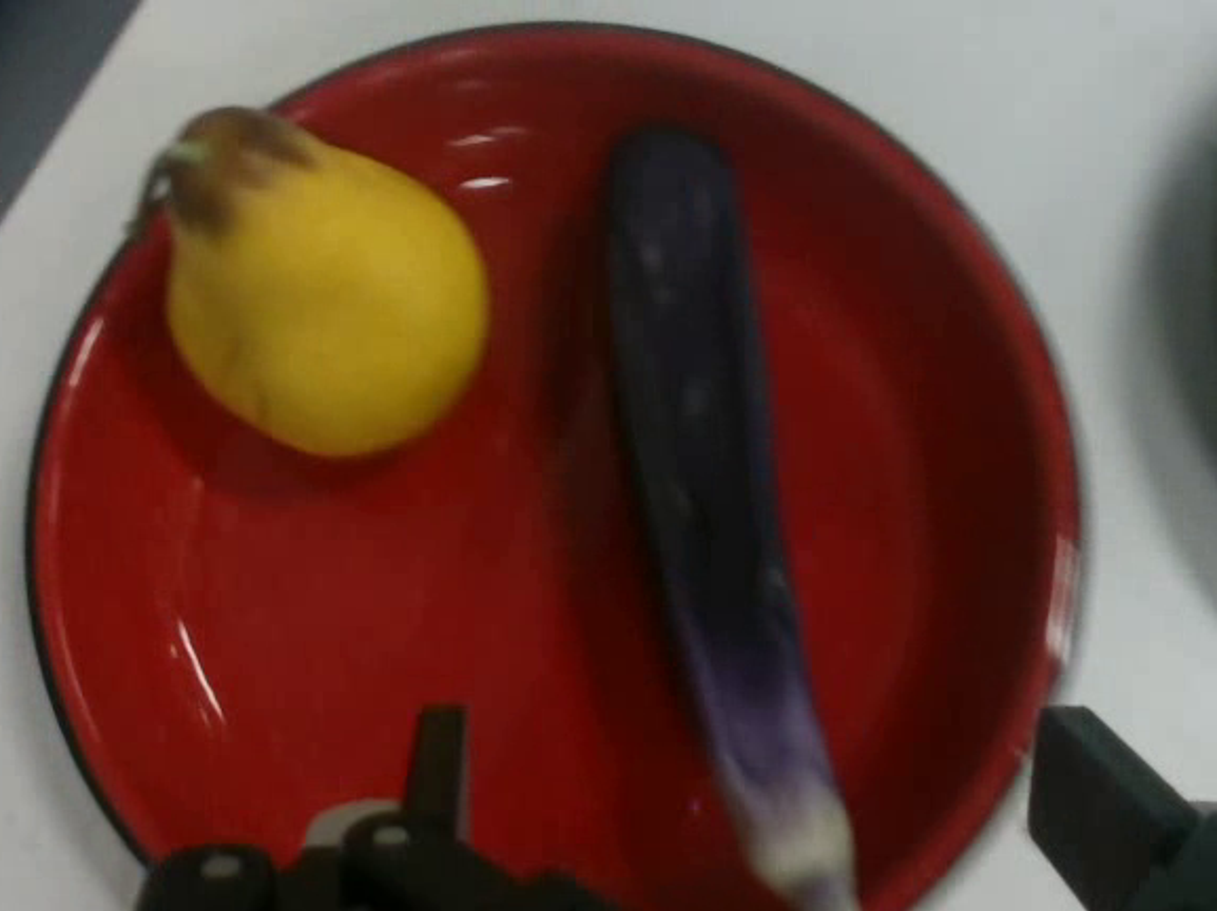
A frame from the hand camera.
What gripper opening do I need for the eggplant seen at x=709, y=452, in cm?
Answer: about 3.1 cm
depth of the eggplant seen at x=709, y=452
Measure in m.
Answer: about 0.313 m
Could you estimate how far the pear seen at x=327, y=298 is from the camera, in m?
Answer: about 0.281 m
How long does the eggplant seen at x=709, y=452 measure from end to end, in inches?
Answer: about 7.6 in
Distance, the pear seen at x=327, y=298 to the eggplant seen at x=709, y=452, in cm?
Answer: about 9.9 cm
